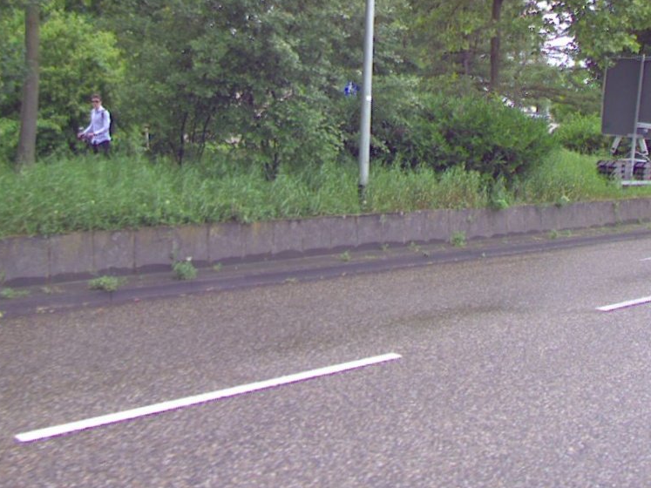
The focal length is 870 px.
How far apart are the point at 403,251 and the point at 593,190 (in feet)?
18.9

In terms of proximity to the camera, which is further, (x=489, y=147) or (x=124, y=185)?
(x=489, y=147)

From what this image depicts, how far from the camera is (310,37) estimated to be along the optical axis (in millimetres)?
11294

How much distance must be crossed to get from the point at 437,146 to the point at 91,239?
22.4 ft

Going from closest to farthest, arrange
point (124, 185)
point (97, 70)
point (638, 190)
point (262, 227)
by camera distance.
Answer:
point (124, 185), point (262, 227), point (638, 190), point (97, 70)

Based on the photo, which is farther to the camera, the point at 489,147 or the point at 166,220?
the point at 489,147

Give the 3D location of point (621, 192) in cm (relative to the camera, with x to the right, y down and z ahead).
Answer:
(567, -98, 1696)

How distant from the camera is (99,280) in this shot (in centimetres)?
879

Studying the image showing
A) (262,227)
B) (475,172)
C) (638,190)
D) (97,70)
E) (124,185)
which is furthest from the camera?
(97,70)

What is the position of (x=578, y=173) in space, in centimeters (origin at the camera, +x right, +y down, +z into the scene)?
(455, -125, 1589)

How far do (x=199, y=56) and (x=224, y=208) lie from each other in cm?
214

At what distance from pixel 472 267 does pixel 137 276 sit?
4.48m

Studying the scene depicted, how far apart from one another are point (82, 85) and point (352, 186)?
9.81 meters

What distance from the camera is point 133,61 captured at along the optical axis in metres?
12.1

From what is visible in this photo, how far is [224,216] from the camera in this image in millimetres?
10355

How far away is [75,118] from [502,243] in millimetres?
10916

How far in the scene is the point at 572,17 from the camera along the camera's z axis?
53.5ft

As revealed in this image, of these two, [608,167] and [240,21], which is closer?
[240,21]

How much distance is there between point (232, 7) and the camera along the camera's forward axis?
11.7 m

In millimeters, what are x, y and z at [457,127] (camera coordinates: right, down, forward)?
(2174, -1849, 14307)

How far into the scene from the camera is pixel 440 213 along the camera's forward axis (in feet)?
42.9

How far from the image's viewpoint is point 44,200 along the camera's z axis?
344 inches

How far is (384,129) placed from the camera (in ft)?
46.9
